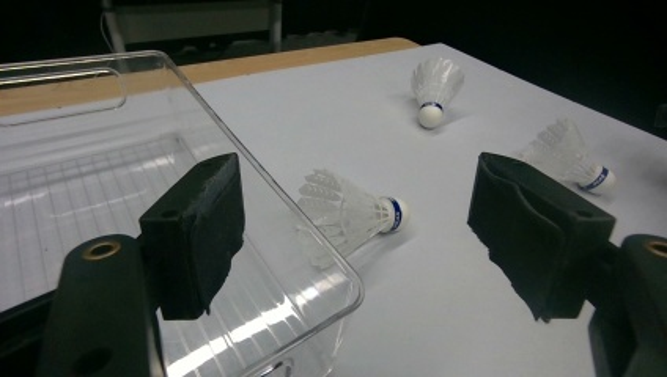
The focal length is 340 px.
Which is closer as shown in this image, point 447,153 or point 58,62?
point 58,62

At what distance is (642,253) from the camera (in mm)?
64

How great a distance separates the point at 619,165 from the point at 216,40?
1.986 metres

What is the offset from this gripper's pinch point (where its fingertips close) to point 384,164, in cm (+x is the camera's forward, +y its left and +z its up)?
(22.2, -4.4, 1.9)

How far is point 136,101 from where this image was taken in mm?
291

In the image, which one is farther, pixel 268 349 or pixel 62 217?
pixel 62 217

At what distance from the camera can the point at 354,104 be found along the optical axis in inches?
16.40

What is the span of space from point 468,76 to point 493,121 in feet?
0.489

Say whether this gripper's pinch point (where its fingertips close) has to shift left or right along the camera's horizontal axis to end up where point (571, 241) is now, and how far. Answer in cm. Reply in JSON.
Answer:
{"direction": "right", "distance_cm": 4.5}

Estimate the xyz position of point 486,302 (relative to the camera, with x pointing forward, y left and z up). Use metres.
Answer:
(0.226, -0.102, -0.076)

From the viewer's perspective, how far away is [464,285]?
0.235m

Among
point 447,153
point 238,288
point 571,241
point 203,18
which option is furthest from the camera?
point 203,18

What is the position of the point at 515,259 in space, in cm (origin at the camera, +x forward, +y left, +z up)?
(8.6, -4.6, -1.8)

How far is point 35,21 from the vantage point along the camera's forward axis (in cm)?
136.0

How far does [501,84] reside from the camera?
0.544 metres

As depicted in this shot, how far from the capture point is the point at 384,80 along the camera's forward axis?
48.6cm

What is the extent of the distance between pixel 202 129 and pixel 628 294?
24.2 centimetres

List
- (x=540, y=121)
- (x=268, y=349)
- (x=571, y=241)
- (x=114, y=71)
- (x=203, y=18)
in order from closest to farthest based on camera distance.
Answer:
(x=571, y=241)
(x=268, y=349)
(x=114, y=71)
(x=540, y=121)
(x=203, y=18)

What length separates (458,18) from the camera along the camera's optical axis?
3.115 ft

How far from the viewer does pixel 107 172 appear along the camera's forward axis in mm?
270

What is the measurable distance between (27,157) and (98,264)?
0.290m

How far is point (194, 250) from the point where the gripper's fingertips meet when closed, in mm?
53

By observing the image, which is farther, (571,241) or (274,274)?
(274,274)

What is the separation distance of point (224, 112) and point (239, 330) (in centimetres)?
24.5

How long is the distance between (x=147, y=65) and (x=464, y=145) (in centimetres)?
31.7

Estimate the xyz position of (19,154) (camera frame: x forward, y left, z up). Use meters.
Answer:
(0.271, 0.251, 0.027)

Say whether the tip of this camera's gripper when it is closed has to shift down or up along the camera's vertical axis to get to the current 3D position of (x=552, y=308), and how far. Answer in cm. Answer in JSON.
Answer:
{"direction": "down", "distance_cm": 3.2}
